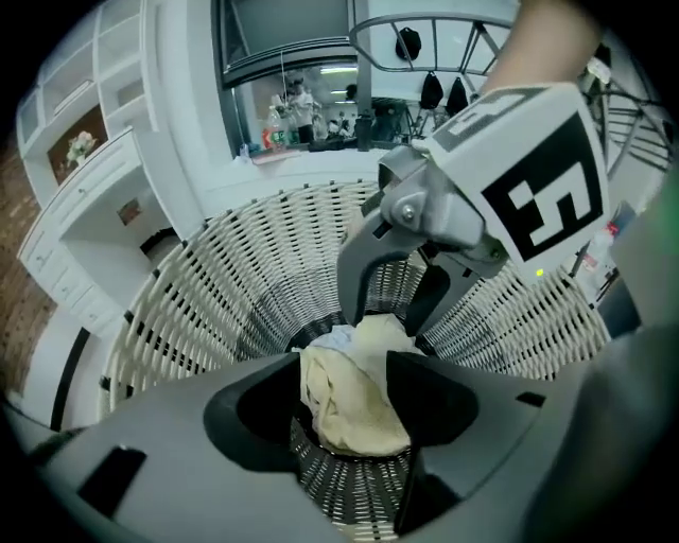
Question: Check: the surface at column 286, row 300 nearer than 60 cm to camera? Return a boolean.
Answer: true

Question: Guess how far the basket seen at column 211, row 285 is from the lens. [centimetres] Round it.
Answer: 16 cm

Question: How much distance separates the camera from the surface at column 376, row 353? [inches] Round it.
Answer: 13 in

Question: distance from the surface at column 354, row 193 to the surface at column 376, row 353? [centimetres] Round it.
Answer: 31 cm

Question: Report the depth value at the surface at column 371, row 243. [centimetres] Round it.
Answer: 11 cm

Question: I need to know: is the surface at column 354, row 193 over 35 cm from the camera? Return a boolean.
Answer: false

